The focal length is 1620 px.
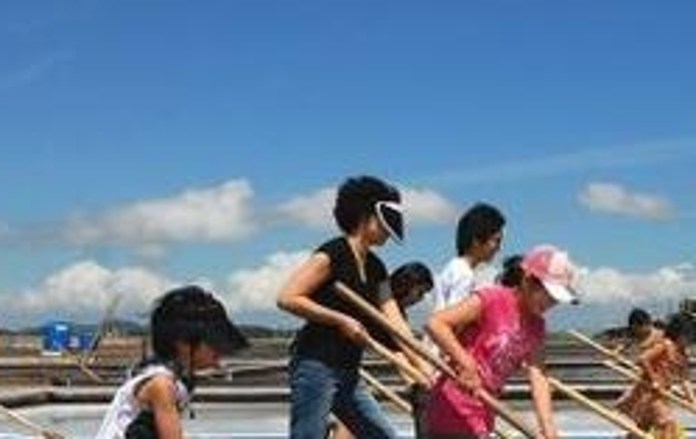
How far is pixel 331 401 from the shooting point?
7.61 metres

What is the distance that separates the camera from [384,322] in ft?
24.2

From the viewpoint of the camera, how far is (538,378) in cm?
699

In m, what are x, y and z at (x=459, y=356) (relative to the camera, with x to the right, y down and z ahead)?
(0.45, 0.55, 6.48)

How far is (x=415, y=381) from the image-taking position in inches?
314

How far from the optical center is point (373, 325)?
7684 millimetres

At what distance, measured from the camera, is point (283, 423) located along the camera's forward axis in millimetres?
20982

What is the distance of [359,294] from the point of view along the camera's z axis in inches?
296

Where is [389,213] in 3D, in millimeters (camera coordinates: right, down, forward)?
(196, -25, 7571)

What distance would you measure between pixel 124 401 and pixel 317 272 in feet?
5.95

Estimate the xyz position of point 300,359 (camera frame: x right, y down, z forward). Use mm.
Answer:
(-220, 651, 7580)

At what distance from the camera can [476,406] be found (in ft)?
21.9

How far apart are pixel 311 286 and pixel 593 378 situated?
3093 centimetres

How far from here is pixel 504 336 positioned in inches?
267
